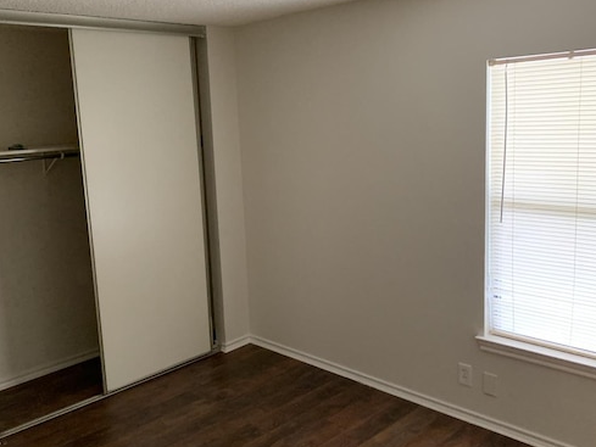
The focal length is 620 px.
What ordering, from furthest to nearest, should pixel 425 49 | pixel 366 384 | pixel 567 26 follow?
pixel 366 384 → pixel 425 49 → pixel 567 26

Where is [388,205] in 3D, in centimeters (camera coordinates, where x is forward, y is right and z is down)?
(358, 52, -11)

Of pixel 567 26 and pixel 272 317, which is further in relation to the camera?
pixel 272 317

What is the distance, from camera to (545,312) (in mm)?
3101

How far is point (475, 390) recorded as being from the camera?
3361 millimetres

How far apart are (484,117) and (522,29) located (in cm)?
44

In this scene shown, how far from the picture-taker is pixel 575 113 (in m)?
2.84

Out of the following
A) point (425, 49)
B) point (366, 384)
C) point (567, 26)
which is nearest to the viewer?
point (567, 26)

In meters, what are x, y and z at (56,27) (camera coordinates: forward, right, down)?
(3.41, -1.36, -1.11)

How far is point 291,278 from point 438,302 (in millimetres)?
1157

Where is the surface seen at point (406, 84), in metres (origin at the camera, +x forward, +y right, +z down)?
(3.38, 0.59, -0.76)

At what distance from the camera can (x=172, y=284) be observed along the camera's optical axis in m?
4.18

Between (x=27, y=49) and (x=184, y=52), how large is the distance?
1.01m

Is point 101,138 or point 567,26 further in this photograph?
point 101,138

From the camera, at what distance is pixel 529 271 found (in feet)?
10.2

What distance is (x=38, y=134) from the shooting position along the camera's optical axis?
404 centimetres

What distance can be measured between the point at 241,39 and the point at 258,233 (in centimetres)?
136

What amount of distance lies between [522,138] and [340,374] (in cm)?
191

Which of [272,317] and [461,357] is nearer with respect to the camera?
[461,357]

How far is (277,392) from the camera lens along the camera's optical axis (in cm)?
384

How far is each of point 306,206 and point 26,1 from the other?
2.02 meters

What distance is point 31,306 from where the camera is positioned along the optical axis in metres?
4.13

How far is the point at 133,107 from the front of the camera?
384cm
